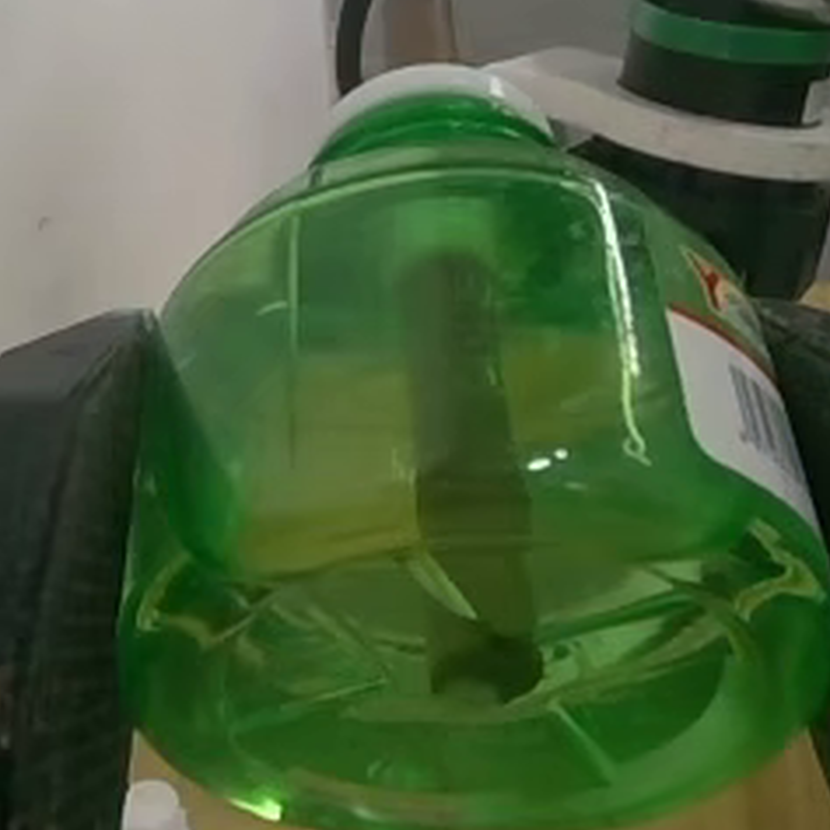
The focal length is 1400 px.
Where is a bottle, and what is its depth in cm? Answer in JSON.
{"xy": [481, 576], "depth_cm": 7.9}
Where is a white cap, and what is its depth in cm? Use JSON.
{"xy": [425, 78], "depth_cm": 12.0}
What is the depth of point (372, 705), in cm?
8.6
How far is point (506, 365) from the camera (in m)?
0.08
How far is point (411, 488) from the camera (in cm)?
7.7
